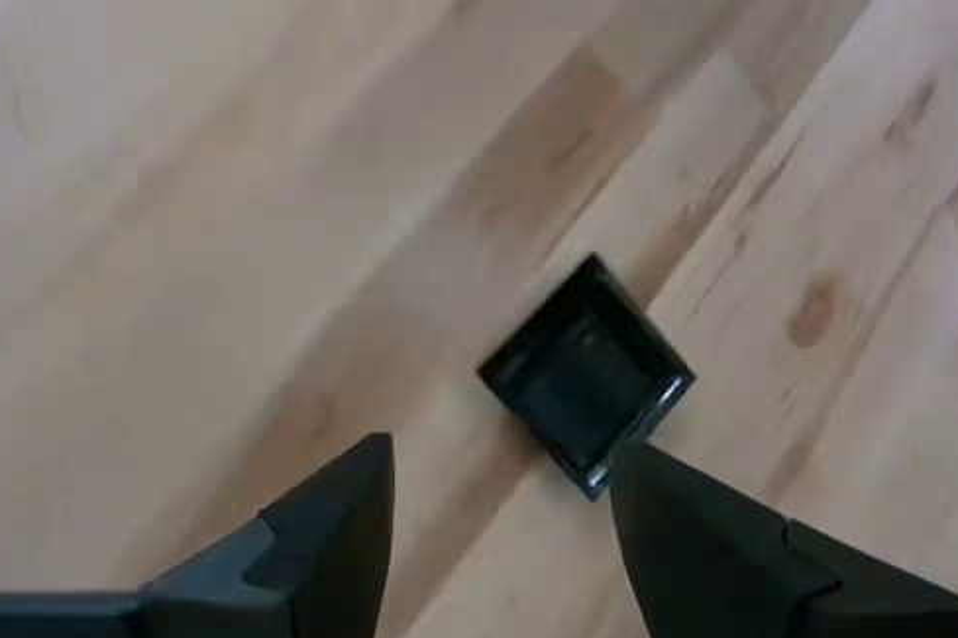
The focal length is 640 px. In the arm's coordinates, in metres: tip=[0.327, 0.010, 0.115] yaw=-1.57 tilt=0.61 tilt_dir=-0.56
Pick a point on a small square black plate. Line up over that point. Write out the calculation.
Small square black plate: pixel (589, 375)
Going straight down, the gripper lands at: (371, 466)
Gap right in the picture ≈ 0.074 m
Gap up in the picture ≈ 0.032 m
Picture right, in the arm's axes = (cos(yaw), sin(yaw)) = (cos(-1.57), sin(-1.57)) = (0.001, -1.000)
Picture up, in the arm's axes = (-sin(yaw), cos(yaw)) = (1.000, 0.001)
Move = gap right × picture right + gap up × picture up = 0.074 × (0.001, -1.000) + 0.032 × (1.000, 0.001) = (0.032, -0.074) m
New position = tip + move = (0.327, 0.010) + (0.032, -0.074) = (0.359, -0.064) m
Length of the move = √(0.032² + (-0.074)²) = 0.081 m
Lined up already (within 0.02 m)? 0.081 ≥ 0.02, so no
